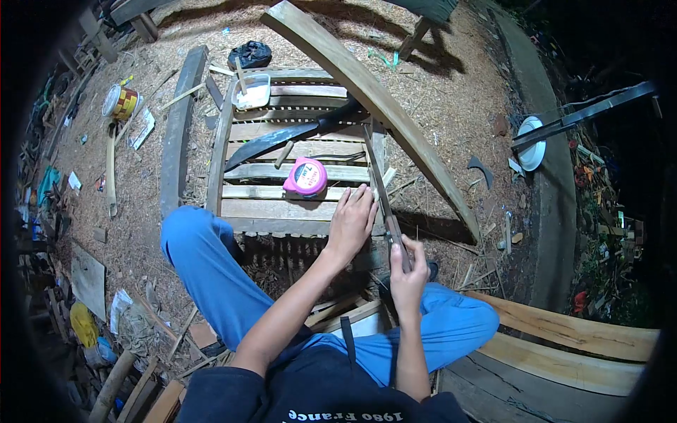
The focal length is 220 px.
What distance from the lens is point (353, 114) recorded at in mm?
488

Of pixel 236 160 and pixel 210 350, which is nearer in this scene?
pixel 236 160

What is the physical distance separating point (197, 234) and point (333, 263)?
9.36 inches

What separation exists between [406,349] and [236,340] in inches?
12.78

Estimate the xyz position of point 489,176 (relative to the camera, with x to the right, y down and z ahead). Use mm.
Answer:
(823, -235, 1044)

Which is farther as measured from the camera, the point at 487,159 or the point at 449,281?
the point at 487,159

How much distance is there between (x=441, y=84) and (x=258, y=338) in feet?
4.715

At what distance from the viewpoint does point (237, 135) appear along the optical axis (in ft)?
1.455

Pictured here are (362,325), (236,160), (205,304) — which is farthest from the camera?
(362,325)

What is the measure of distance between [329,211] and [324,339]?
0.307 metres

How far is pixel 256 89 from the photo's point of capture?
0.462m

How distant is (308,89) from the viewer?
18.73 inches

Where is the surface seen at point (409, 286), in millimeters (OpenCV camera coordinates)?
(107, 117, 349)

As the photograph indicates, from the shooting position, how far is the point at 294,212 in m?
0.449

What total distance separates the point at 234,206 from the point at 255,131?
0.182 meters

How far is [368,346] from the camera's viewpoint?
46.3 centimetres

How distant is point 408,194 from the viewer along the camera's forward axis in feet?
3.024

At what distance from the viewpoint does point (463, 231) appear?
97.3 cm

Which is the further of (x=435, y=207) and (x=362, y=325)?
(x=435, y=207)

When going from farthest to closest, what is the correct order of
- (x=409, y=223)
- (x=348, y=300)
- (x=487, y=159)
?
(x=487, y=159)
(x=409, y=223)
(x=348, y=300)

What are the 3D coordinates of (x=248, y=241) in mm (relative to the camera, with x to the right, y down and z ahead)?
(-381, 92, 781)

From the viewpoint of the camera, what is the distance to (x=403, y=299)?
0.349m

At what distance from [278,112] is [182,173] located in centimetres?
57.2
